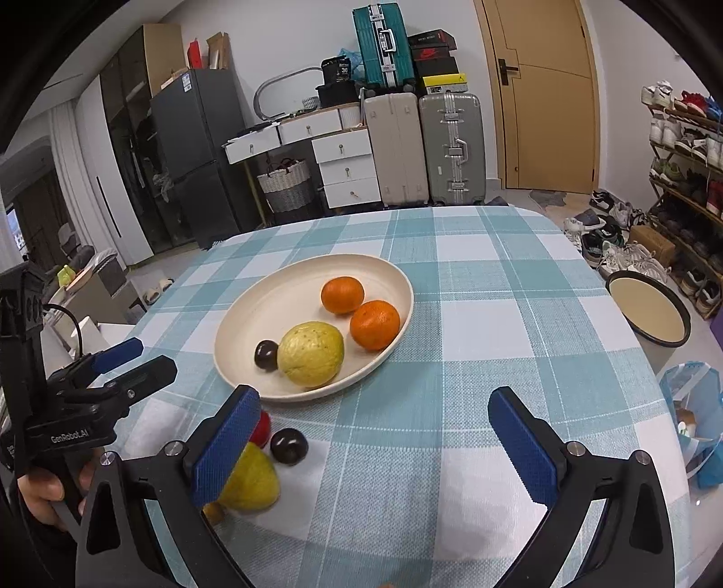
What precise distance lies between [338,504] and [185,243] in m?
2.73

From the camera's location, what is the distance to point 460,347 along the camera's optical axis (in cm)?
21.8

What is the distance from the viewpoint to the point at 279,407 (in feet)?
0.67

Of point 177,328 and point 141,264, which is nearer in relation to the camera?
point 177,328

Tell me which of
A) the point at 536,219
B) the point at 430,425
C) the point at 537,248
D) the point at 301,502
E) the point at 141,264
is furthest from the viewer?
the point at 141,264

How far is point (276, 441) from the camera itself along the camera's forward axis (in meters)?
0.16

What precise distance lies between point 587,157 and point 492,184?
35.50 inches

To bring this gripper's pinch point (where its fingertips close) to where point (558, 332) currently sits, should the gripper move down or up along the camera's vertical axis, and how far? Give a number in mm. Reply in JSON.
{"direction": "up", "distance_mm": 20}

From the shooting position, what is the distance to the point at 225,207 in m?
1.72

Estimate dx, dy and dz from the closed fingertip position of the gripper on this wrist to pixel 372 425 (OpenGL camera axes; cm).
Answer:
(-0.3, -4.0, -5.1)

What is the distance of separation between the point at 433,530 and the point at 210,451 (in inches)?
4.93

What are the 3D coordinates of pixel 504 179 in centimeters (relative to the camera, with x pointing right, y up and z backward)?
(100.0, 103.2, -178.1)

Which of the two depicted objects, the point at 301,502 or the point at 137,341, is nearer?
the point at 301,502

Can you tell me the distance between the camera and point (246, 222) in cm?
187.0

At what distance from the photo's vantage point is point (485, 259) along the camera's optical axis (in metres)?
0.31

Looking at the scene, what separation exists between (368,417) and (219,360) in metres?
0.14

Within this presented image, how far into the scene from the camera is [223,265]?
446 millimetres

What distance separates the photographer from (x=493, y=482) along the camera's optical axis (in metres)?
0.13

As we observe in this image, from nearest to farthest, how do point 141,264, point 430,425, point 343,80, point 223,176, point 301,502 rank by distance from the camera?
point 301,502 → point 430,425 → point 343,80 → point 223,176 → point 141,264

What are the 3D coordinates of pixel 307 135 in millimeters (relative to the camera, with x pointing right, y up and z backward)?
(-397, 1065, -1370)

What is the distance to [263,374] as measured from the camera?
22.6 centimetres

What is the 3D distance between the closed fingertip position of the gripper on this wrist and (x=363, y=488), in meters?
0.07

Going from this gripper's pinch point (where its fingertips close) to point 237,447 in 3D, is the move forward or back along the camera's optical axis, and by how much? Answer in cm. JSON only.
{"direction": "back", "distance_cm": 4.6}

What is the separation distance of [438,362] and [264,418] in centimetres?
13.8

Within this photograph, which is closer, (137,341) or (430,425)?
(430,425)

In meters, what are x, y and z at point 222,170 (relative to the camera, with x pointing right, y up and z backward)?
(-1.068, 1.005, -1.545)

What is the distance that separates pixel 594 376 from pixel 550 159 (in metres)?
2.21
